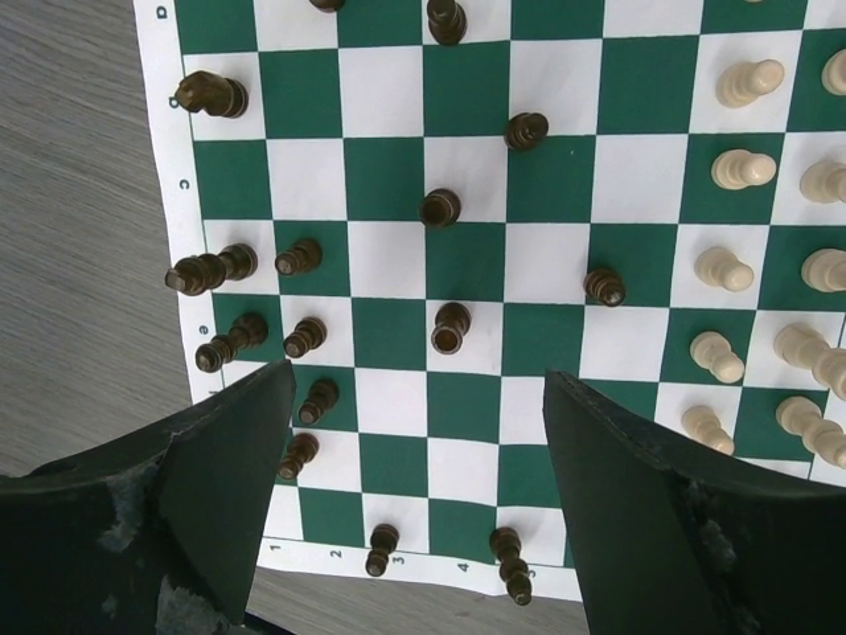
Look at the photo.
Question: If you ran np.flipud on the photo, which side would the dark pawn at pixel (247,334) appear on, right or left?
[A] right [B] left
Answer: B

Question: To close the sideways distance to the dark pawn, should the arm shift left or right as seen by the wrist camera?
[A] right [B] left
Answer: B

